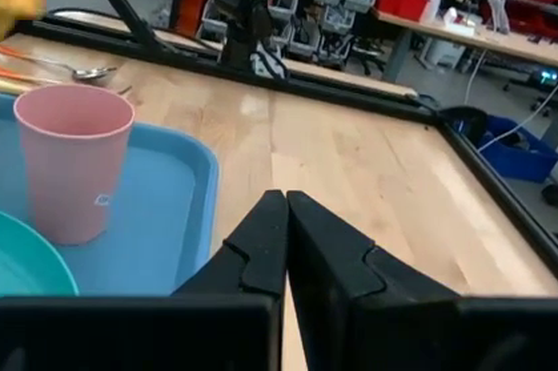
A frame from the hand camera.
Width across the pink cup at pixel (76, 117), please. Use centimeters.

6.5

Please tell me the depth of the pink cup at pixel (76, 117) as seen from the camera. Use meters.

0.341

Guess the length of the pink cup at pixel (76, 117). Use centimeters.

12.4

